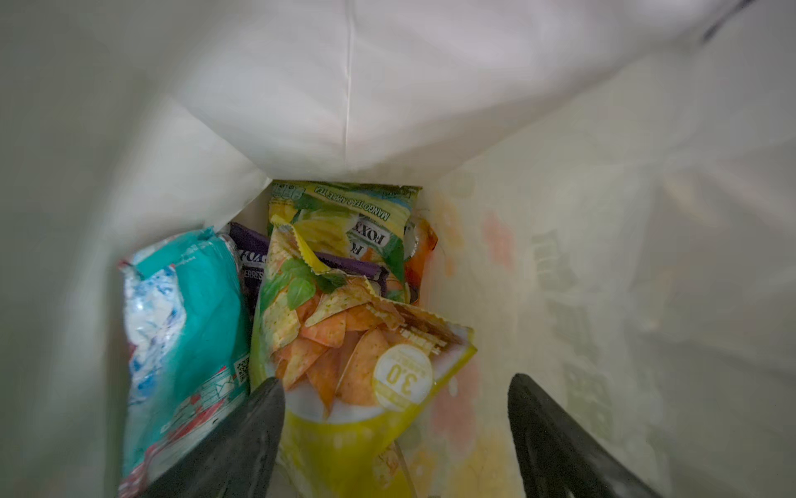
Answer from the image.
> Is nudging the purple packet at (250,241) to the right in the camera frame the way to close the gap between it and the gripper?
yes
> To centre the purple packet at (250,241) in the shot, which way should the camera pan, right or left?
left
